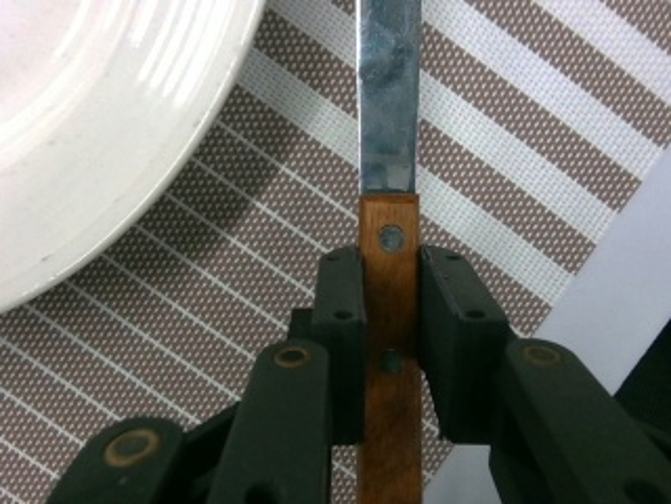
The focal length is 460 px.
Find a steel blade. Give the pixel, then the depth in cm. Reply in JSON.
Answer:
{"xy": [388, 95], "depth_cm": 9.0}

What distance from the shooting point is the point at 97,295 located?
138 mm

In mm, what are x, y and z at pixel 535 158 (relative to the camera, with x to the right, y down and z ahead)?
(59, -27, 132)

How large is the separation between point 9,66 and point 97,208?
0.06 m

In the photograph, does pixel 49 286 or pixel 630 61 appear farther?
pixel 630 61

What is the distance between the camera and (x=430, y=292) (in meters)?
0.09

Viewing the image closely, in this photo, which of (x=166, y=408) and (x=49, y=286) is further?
(x=166, y=408)

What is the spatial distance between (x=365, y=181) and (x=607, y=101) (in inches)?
3.46

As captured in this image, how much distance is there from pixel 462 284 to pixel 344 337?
0.99 inches

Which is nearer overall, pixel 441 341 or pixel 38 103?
pixel 441 341

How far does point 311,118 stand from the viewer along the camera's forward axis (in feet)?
0.43

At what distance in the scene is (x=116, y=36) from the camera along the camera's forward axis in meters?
0.12

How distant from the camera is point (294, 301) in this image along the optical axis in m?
0.14

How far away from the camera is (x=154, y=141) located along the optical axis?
0.336ft

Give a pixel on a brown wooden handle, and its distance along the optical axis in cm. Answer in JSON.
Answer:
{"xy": [391, 316], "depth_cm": 9.2}

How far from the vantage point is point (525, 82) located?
130 millimetres

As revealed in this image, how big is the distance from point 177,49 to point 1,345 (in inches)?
4.10

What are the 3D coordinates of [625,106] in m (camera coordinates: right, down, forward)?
(0.085, -0.043, 0.130)

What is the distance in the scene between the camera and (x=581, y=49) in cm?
12.9
